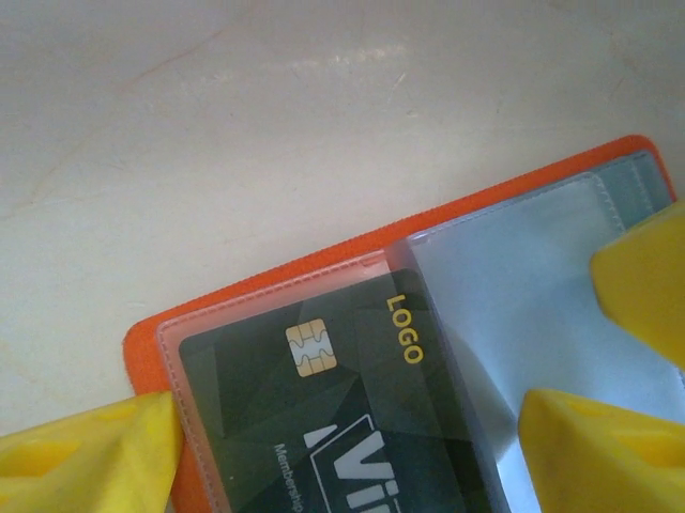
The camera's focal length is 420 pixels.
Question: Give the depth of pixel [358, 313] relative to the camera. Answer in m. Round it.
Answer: It's roughly 0.10 m from the lens.

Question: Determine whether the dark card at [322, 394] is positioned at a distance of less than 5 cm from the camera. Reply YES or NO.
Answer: NO

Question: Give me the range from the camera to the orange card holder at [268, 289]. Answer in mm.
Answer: That's 101 mm.

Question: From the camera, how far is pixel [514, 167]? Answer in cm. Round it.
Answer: About 11 cm from the camera.

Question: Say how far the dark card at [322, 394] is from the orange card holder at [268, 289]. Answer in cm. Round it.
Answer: Close to 3 cm.

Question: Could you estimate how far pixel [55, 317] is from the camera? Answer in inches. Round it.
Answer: The camera is 4 in from pixel [55, 317].

